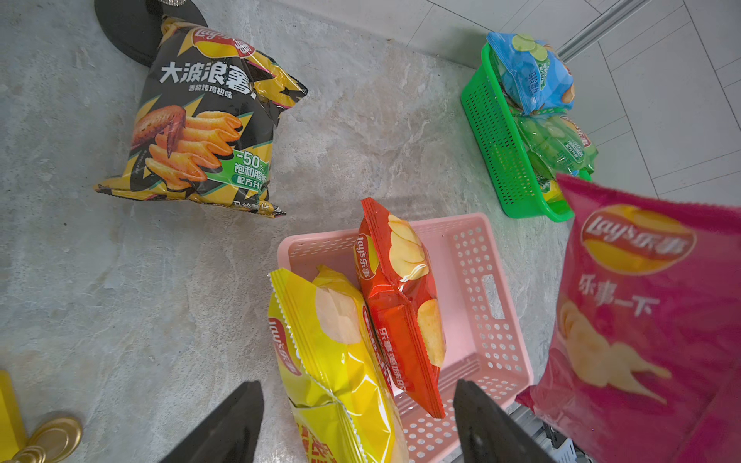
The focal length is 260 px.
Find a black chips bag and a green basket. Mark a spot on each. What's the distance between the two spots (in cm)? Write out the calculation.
Black chips bag: pixel (217, 93), depth ~ 25.0 cm
Green basket: pixel (484, 103), depth ~ 54.5 cm
Difference across the image ~ 42.5 cm
Depth difference = 54.5 - 25.0 = 29.5 cm
Straight-line distance = sqrt(difference across the image**2 + depth difference**2) = sqrt(42.5**2 + 29.5**2) = 51.7 cm
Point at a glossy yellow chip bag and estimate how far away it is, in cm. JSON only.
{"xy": [345, 413], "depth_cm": 15.0}
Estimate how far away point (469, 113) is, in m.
0.588
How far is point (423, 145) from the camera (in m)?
0.509
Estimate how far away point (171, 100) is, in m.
0.248
